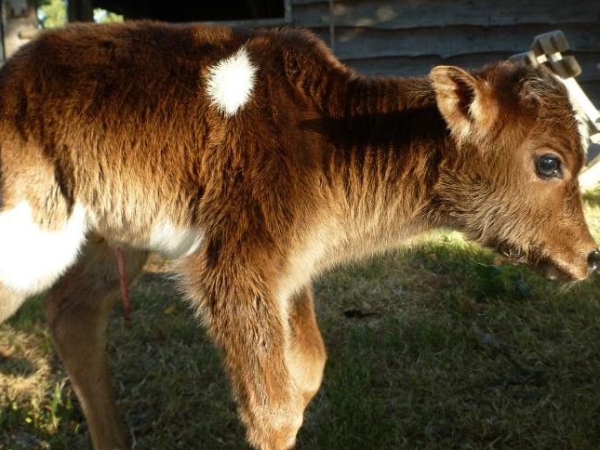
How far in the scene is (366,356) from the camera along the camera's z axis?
420 cm

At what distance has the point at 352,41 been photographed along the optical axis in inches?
372

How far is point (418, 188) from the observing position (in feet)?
10.5

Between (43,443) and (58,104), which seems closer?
(58,104)

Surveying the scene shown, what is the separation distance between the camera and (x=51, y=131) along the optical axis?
296cm

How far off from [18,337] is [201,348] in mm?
1250

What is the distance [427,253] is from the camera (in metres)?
5.57

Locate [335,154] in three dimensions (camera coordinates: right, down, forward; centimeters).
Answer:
(15, -29, 308)

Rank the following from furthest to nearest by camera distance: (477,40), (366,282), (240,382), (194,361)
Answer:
(477,40) → (366,282) → (194,361) → (240,382)

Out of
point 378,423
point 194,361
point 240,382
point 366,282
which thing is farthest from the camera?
point 366,282

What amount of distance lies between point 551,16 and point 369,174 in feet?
24.3

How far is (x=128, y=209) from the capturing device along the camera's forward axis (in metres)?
3.02

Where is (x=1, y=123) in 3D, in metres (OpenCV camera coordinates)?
(-1.19, -0.41, 2.98)

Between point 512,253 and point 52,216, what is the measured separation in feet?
6.45

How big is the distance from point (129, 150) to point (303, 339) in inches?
44.4

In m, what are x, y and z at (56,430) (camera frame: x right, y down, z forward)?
(-1.20, 1.01, 3.68)

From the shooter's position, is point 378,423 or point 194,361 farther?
point 194,361

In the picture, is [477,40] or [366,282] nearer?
[366,282]

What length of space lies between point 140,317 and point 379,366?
1665mm

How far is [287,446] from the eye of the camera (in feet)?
9.34

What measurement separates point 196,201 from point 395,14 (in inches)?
282

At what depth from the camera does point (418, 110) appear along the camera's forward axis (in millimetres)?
3167

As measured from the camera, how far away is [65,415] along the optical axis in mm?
3794
